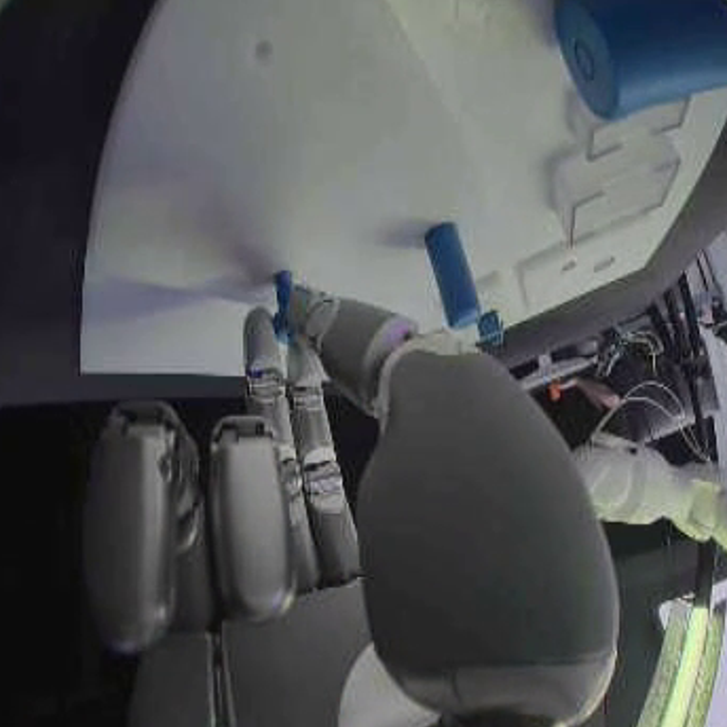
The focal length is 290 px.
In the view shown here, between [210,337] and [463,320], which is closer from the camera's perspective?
[463,320]

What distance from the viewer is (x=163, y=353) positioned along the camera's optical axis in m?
0.157

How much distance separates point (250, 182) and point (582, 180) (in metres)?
0.144

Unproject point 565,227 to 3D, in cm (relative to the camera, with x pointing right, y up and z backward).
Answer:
(11.2, 6.6, -13.2)

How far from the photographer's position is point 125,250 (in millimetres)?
83

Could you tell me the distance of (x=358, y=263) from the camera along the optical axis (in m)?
0.149

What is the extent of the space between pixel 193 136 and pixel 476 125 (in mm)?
96

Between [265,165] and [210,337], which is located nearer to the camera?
[265,165]

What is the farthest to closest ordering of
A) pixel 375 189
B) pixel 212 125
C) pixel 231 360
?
1. pixel 231 360
2. pixel 375 189
3. pixel 212 125

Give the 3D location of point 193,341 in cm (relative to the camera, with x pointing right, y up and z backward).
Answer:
(-10.6, 1.4, -16.0)

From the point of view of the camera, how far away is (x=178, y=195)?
0.258 feet

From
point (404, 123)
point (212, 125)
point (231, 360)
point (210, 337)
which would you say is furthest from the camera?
point (231, 360)

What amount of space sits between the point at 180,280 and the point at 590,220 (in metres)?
0.210

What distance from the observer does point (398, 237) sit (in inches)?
5.52

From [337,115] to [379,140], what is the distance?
18mm

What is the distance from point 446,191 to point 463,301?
0.042m

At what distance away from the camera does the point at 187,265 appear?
10.5 centimetres

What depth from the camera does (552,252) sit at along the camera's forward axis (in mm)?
181

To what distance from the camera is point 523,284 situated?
21.8 cm

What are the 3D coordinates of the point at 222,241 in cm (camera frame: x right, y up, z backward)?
(-5.6, 4.1, -10.4)

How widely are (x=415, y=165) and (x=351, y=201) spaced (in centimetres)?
2.8

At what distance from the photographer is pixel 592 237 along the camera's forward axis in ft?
0.534

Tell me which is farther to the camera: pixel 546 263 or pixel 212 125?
pixel 546 263
